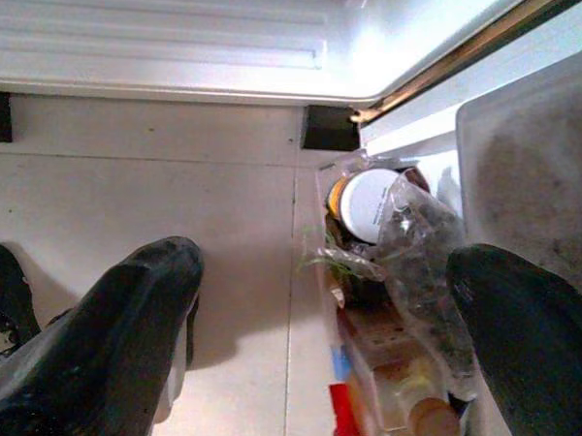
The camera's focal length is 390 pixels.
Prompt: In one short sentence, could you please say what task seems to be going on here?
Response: The gripper seems to be reaching towards items stored in an open refrigerator's door, perhaps to take something out or put something in.

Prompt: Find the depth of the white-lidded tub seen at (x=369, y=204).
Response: Around 36.2 centimetres.

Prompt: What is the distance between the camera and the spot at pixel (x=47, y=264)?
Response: It's 60.2 centimetres away.

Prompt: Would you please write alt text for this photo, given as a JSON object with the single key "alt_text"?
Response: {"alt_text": "A gripper's view down into an open refrigerator door shelf holding a white-lidded container, a clear plastic bag and other items, above a pale tiled floor."}

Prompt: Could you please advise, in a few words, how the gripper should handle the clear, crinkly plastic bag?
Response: Pinch it gently to avoid tearing.

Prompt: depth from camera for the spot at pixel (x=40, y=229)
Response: Estimated at 59.7 centimetres.

